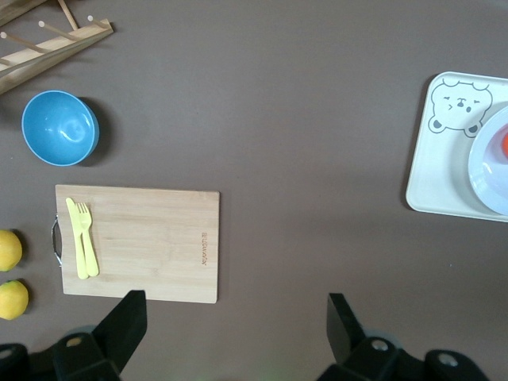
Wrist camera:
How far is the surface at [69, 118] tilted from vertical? Approximately 74°.
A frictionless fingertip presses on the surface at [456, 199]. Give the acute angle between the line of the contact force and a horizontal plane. Approximately 89°.
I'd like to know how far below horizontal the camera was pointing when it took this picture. Approximately 81°.
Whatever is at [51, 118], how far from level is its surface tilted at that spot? Approximately 36°.
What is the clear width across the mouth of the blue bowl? Approximately 12 cm.
